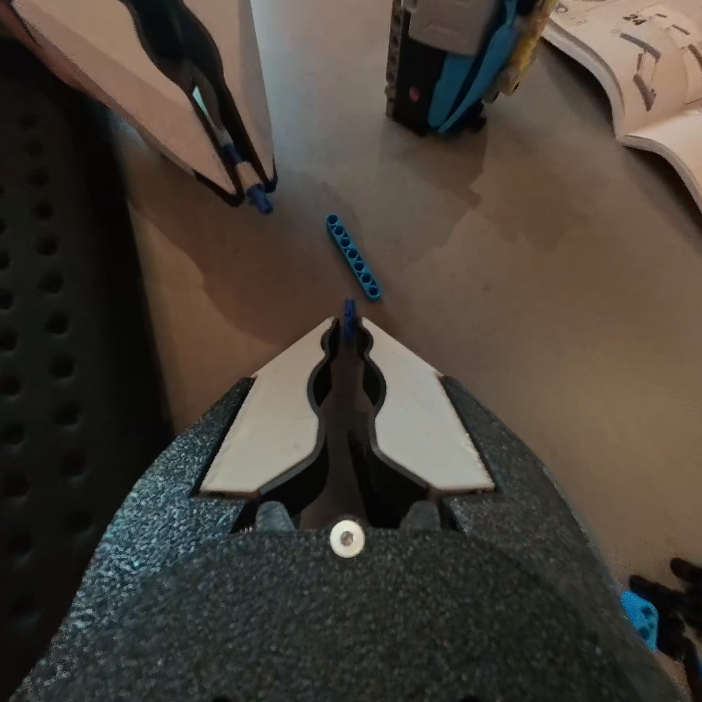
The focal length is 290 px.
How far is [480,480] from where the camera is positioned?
0.065 m

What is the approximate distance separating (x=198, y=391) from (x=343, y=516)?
3.66 inches

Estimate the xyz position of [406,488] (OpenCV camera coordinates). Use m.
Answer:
(0.013, 0.031, 0.068)

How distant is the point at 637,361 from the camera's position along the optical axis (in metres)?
0.148

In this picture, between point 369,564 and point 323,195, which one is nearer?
point 369,564

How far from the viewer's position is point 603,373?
14.7 centimetres

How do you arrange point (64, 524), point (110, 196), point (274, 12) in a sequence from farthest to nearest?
1. point (274, 12)
2. point (110, 196)
3. point (64, 524)

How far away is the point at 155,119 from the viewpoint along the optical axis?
0.087 meters

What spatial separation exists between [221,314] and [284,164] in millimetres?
102

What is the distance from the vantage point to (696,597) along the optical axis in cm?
11.7

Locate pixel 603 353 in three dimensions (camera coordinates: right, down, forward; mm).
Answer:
(128, 1, 149)

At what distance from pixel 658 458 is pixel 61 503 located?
25.9 centimetres

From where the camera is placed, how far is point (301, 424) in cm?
7.9

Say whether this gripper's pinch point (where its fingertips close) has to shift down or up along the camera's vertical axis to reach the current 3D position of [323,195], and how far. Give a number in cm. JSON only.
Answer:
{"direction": "up", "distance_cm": 7.8}

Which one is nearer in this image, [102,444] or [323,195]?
[102,444]

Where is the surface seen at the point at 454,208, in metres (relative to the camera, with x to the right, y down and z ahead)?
(0.060, -0.083, 0.172)

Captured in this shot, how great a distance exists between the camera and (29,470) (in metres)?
0.120

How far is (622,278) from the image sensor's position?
0.522 feet

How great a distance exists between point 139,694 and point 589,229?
23.5cm

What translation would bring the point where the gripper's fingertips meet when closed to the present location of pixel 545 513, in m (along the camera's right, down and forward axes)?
(0.040, 0.048, -0.093)

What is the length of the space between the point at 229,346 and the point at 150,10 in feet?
0.431

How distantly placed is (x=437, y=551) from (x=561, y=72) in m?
0.289

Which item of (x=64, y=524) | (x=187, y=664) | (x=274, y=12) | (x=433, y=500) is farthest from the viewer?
(x=274, y=12)

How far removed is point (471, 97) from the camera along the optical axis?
147mm

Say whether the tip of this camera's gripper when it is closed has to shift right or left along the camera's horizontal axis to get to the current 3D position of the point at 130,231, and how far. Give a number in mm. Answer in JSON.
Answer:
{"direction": "left", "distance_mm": 126}

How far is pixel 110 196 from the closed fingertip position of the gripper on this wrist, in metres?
0.154

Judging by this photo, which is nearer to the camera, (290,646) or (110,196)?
(290,646)
